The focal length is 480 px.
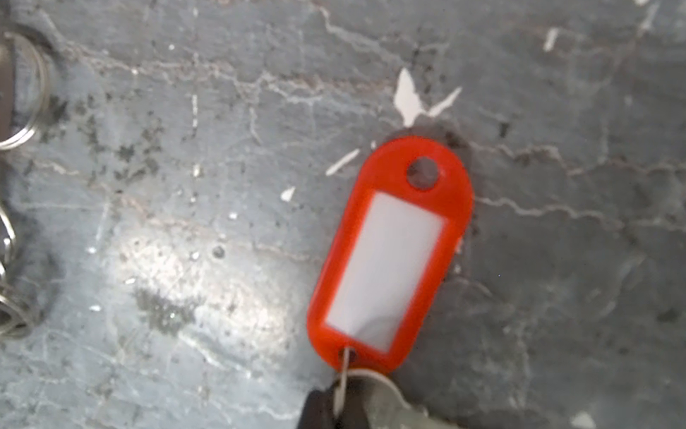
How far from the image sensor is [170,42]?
91 millimetres

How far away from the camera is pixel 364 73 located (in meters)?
0.087

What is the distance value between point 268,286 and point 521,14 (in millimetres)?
71

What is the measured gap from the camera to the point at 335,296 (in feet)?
0.318

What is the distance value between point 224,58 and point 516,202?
0.062 m

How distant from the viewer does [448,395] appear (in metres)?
0.104

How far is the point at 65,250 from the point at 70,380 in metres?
0.031

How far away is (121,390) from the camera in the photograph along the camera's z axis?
0.118 m

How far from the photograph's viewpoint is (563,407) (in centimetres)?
10.1

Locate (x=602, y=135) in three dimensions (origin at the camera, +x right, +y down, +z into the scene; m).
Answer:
(0.046, -0.014, 0.084)

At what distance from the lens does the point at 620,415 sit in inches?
3.92

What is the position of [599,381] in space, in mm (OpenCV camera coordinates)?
(50, 30, 98)

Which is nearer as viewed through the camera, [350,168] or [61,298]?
[350,168]

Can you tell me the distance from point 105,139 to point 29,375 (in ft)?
0.202

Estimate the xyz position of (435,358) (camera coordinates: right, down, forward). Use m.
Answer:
(0.019, 0.027, 0.102)

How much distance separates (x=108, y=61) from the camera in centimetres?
9.5

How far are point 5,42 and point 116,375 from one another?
7.5 centimetres

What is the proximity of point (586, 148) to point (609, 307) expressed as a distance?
0.029 meters

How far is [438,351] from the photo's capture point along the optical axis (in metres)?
0.102

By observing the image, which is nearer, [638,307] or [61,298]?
[638,307]
